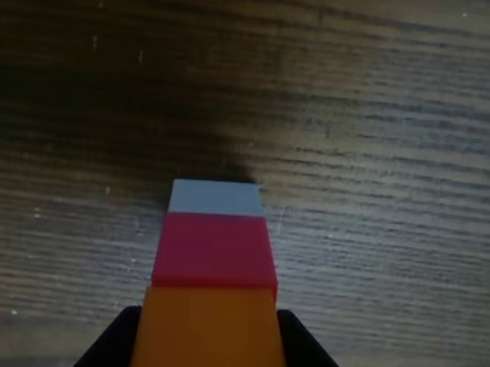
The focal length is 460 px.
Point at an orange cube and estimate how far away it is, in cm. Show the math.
Position in the image: (206, 366)
Edge pixels: (133, 354), (282, 354)
Size in pixels = 282 - 133 = 149 px
Physical size ≈ 2.4 cm
Distance = focal length * physical size / size in pixels = 460 * 2.4 / 149 = 7.4 cm
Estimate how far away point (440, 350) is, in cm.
16.4
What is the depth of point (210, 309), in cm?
8.5
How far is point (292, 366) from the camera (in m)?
0.074
